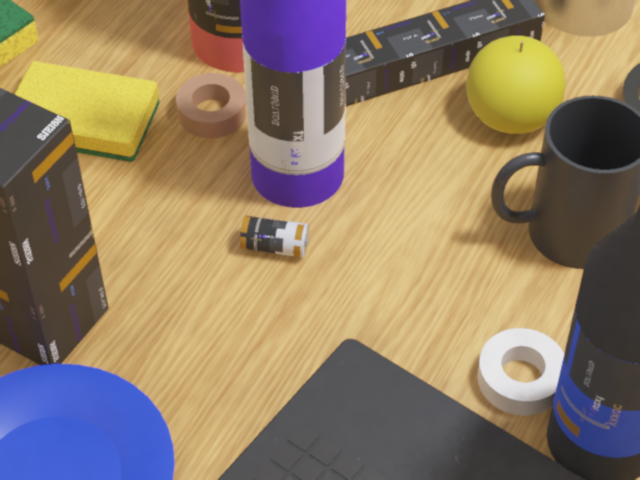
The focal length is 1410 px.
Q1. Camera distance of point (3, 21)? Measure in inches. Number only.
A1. 48.0

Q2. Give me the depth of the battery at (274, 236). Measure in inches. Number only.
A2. 42.4

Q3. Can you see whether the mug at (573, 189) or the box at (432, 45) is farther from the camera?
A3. box

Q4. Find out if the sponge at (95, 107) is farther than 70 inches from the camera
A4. no

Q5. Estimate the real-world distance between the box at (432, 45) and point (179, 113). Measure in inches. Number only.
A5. 8.7

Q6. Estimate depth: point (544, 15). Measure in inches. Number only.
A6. 47.7

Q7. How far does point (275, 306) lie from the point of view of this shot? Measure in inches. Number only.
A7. 41.9

